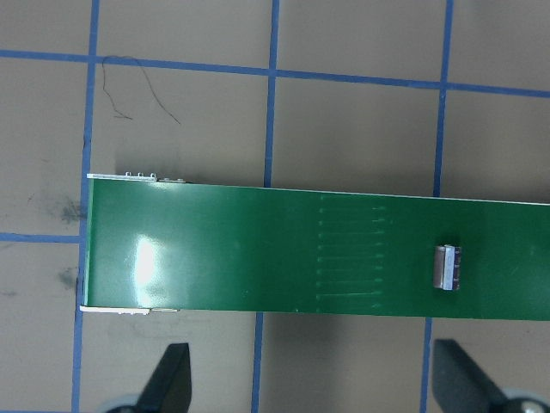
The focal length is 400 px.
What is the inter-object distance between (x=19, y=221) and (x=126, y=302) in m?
0.196

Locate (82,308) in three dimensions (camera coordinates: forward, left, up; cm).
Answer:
(46.7, 23.0, -12.1)

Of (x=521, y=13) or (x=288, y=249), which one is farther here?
(x=521, y=13)

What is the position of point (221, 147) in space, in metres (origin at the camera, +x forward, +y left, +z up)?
(0.547, 0.079, 0.080)

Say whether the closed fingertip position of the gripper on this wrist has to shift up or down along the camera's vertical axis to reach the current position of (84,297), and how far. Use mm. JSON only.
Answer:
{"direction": "down", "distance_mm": 50}

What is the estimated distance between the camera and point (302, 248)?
1.600ft

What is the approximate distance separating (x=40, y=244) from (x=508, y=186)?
660mm

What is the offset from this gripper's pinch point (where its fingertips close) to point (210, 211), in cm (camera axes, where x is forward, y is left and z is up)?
(31.9, 9.4, 5.2)

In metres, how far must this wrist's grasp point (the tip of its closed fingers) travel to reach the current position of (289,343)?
0.418

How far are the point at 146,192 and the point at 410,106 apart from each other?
0.379 metres

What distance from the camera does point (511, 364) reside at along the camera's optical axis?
58.1 cm

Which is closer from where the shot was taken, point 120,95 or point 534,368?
point 120,95

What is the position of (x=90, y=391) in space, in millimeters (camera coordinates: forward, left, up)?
(536, 254, -252)

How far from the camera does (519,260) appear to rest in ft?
1.658

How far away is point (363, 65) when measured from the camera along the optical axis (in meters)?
0.561

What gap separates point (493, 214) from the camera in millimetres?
503

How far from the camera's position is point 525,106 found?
0.580 meters

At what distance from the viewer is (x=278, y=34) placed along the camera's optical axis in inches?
21.73

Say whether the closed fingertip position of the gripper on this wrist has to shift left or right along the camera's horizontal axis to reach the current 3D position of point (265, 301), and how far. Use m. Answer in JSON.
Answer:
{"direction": "left", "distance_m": 0.029}

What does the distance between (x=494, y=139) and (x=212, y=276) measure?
0.444 meters

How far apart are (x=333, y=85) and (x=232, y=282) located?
0.994 ft

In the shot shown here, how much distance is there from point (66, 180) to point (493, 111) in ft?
1.991

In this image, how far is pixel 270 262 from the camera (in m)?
0.485

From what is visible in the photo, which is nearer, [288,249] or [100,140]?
[288,249]

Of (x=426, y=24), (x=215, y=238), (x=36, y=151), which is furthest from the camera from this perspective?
(x=426, y=24)

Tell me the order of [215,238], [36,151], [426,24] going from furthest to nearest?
1. [426,24]
2. [36,151]
3. [215,238]

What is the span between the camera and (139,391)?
0.541 meters
